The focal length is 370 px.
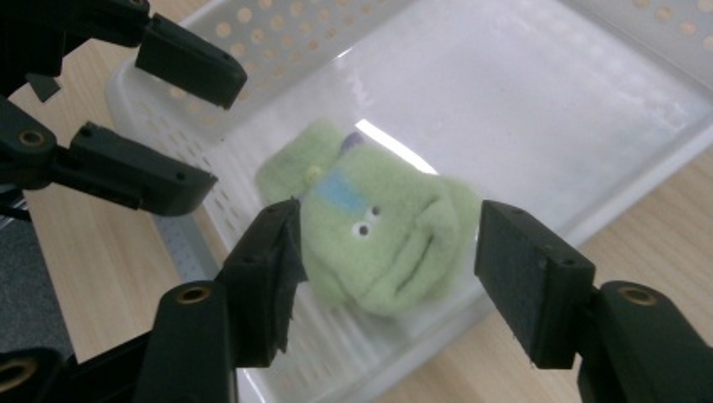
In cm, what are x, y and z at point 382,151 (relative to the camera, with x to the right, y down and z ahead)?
(1.3, -2.5, 18.5)

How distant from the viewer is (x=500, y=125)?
0.750 feet

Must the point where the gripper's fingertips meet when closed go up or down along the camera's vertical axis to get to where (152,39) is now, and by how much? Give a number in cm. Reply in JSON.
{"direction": "up", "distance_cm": 7.0}

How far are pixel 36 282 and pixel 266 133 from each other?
115.1cm

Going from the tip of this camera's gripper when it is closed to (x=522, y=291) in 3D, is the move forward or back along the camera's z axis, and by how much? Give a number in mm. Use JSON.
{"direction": "back", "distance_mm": 31}

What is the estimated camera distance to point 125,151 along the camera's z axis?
11.0 cm

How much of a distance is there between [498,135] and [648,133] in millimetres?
81

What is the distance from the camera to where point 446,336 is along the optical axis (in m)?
0.12

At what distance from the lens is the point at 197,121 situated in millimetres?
246

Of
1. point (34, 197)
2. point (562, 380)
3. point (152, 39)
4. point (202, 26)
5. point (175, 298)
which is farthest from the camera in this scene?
point (34, 197)

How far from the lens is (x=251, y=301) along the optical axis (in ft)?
0.23

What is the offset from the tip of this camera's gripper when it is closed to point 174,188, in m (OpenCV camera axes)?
(-0.067, -0.011, 0.005)

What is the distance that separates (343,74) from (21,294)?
48.86 inches

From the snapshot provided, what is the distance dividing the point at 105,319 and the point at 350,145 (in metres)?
0.20

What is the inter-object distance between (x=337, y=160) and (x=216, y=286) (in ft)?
0.42

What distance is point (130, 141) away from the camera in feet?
0.37

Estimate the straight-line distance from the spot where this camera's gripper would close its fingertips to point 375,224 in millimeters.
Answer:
70

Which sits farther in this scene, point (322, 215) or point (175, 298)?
point (322, 215)

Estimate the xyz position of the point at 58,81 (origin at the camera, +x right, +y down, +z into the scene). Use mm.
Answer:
(-272, -110, 331)

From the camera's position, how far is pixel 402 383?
0.19 metres

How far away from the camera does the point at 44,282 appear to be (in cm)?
100.8

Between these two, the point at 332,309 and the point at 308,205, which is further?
the point at 332,309

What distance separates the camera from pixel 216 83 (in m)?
0.16

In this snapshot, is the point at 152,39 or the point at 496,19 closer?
the point at 152,39

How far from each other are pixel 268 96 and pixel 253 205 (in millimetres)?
83

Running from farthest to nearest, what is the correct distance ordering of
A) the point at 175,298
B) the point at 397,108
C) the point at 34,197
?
the point at 34,197 → the point at 397,108 → the point at 175,298

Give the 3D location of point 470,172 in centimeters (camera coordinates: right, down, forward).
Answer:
(7.0, -1.8, 22.3)
